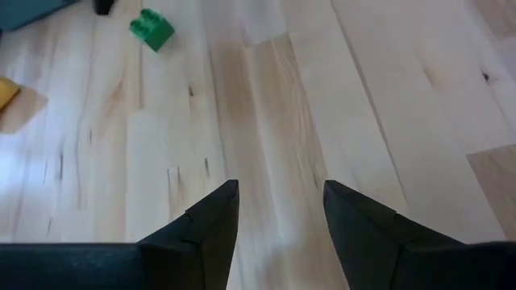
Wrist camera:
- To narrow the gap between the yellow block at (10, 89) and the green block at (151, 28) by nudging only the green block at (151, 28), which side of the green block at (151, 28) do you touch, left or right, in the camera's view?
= right
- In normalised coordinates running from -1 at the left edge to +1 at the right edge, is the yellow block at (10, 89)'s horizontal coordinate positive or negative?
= negative
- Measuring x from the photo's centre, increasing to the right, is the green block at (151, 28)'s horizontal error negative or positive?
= negative
